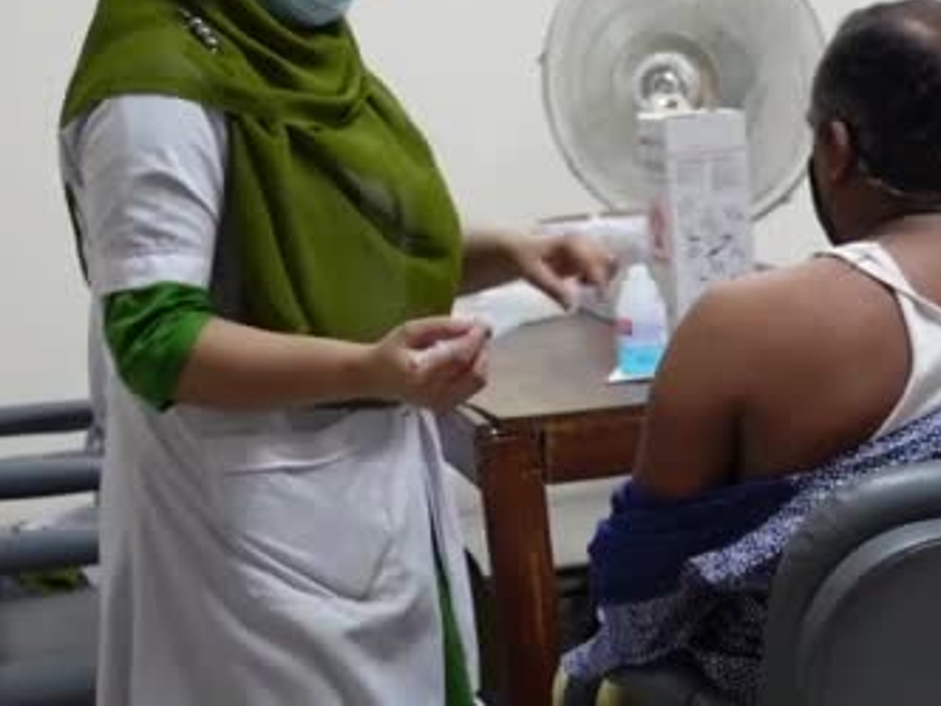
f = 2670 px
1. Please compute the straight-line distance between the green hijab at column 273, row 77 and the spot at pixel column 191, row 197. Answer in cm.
17.4 cm.
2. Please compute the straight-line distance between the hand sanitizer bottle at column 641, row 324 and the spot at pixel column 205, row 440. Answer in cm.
82.5 cm.
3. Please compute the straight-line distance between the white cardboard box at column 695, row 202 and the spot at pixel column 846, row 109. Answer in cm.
64.5 cm.
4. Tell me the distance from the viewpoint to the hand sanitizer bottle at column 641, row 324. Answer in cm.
323.8 cm.
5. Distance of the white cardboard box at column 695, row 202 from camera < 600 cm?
Yes.
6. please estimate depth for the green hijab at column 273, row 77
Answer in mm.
2585 mm.
